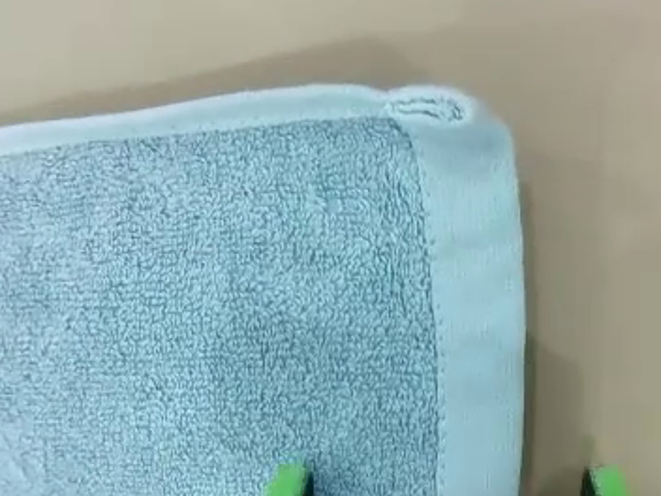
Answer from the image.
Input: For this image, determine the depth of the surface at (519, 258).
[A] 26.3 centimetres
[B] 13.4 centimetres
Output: B
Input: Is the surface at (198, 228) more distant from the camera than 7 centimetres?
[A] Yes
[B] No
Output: A
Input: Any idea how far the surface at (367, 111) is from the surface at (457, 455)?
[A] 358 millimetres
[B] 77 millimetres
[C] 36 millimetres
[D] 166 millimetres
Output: B
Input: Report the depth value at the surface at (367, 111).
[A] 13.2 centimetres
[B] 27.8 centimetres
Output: A
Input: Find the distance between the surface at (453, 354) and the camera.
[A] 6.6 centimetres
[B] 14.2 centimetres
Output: B
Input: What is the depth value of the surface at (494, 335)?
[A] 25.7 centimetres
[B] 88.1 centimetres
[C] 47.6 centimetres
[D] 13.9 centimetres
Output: D
